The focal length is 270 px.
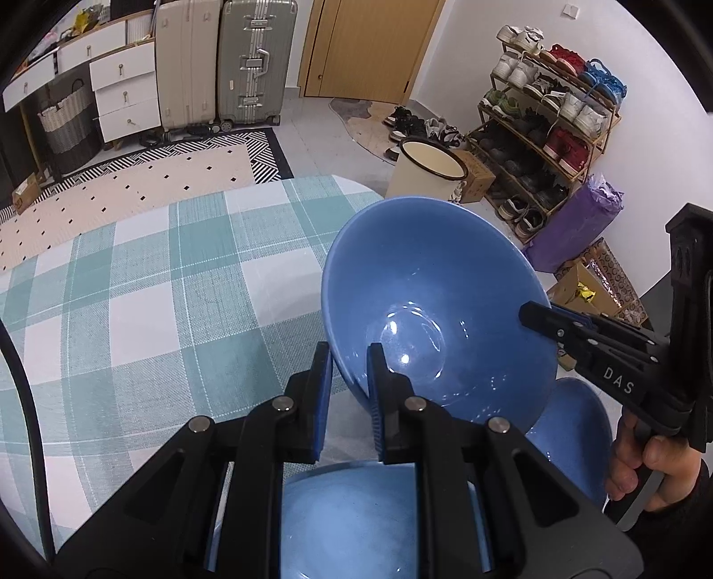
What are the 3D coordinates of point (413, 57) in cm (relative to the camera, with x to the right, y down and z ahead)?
(67.3, -241.8, 208.1)

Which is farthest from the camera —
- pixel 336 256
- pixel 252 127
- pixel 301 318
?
pixel 252 127

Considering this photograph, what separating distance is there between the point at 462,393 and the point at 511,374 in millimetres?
44

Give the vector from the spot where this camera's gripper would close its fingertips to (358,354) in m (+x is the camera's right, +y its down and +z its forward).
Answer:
(0.005, 0.011, 0.040)

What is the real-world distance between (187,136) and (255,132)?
0.495 metres

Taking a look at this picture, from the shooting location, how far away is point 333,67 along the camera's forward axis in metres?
2.002

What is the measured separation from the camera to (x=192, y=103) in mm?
1283

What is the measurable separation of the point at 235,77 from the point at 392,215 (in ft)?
6.048

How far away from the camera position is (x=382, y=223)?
0.607 ft

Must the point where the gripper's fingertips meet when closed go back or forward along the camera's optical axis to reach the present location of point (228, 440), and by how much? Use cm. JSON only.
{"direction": "back", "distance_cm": 6.4}

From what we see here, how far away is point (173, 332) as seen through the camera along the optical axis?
21.8 cm

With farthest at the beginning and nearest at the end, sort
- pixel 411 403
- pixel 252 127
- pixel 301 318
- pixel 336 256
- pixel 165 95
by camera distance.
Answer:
pixel 252 127 > pixel 165 95 > pixel 301 318 > pixel 336 256 > pixel 411 403

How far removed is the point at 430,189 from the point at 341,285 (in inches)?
42.02

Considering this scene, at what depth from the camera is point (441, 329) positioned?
22.6 cm

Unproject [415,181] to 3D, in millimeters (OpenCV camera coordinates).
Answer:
(285, -442, 1096)

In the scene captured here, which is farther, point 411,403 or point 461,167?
point 461,167

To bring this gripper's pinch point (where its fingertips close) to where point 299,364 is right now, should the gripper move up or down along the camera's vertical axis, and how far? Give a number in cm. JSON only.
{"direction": "down", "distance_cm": 3.9}

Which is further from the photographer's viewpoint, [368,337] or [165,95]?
[165,95]

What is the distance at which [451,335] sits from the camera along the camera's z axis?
0.224m

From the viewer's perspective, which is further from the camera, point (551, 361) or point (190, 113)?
point (190, 113)

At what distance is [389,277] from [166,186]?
1.449m

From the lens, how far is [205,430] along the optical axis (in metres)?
0.064

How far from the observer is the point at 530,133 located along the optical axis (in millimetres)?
1415

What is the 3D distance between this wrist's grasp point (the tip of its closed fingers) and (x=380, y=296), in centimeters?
8.4

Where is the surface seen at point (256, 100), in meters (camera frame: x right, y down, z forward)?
(-0.642, -1.258, 1.474)

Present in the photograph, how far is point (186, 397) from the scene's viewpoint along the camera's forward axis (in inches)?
7.52

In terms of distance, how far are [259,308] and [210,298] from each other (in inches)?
2.12
